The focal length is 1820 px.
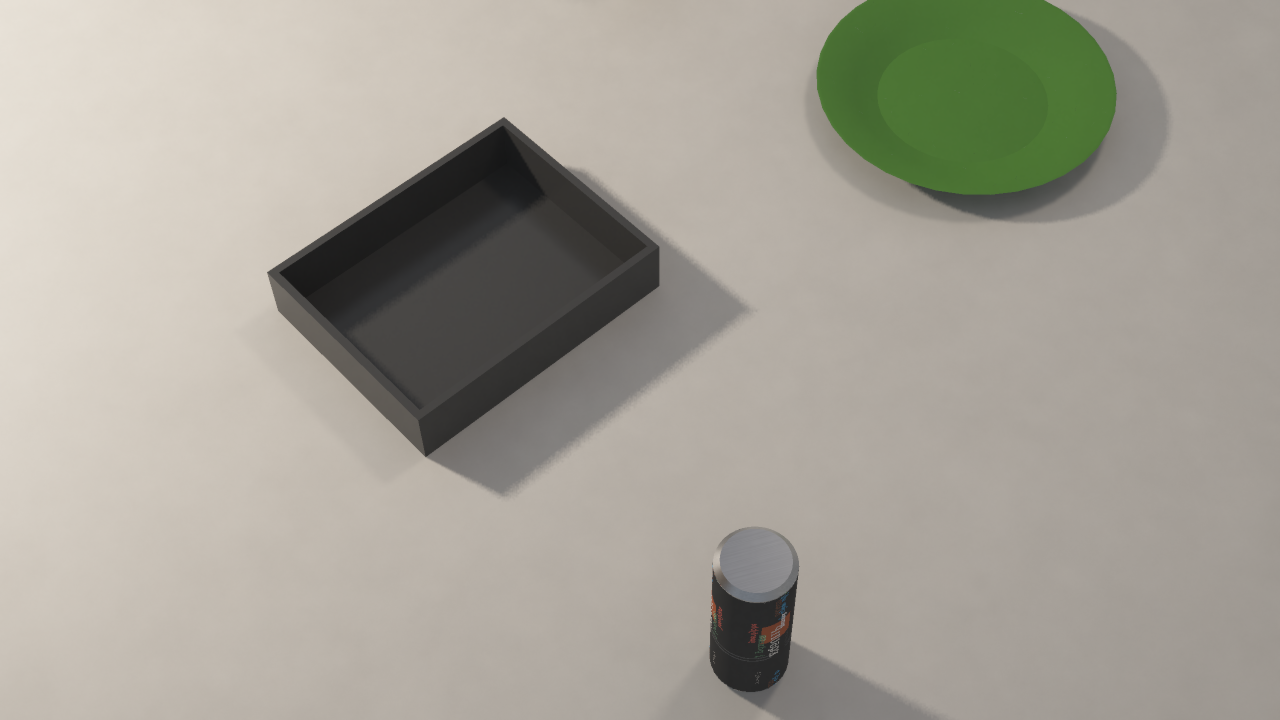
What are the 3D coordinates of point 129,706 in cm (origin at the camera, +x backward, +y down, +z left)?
(-121.2, 23.1, 34.0)

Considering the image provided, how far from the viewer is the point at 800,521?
1.288 m

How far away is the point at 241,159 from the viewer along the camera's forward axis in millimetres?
1496

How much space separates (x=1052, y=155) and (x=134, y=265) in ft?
2.415

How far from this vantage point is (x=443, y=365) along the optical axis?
4.488ft

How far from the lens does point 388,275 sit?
4.655ft

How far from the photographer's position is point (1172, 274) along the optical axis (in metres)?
1.412

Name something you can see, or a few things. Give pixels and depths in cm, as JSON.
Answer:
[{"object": "can", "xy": [752, 608], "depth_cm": 111.2}, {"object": "tray", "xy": [465, 283], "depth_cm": 141.3}]

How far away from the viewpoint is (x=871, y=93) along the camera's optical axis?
1.521 metres

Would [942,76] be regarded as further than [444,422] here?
Yes

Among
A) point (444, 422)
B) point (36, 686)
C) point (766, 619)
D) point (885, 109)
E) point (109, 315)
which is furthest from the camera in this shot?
point (885, 109)

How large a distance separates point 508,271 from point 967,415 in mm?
369

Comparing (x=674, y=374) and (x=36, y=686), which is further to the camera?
(x=674, y=374)

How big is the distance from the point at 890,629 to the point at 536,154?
0.469 meters

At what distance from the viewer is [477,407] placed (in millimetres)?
1332

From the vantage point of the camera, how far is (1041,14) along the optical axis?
1553 millimetres

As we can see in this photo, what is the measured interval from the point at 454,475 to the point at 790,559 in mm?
303

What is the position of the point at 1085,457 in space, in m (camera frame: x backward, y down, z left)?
(-1.316, 0.070, -0.322)
